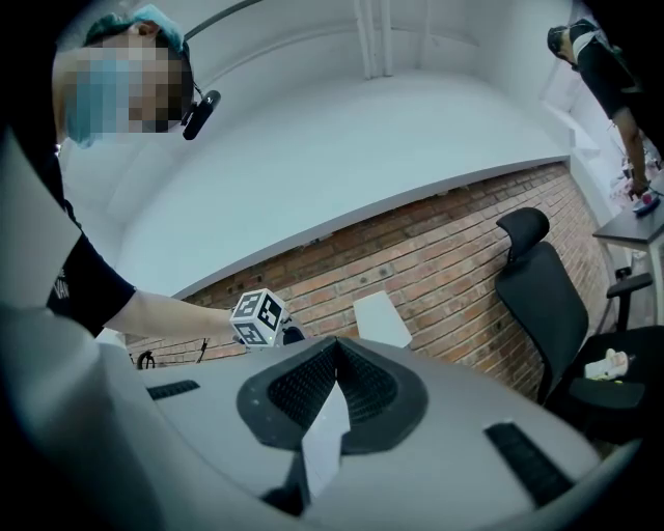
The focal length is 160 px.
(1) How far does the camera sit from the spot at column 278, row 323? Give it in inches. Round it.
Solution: About 11 inches
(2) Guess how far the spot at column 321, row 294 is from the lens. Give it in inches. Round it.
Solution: About 25 inches
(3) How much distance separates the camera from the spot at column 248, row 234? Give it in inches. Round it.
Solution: About 24 inches
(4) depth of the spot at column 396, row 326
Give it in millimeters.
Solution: About 413 millimeters
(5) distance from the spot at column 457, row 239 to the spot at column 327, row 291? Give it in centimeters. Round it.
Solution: About 61 centimeters
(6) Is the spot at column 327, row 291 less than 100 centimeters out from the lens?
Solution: Yes
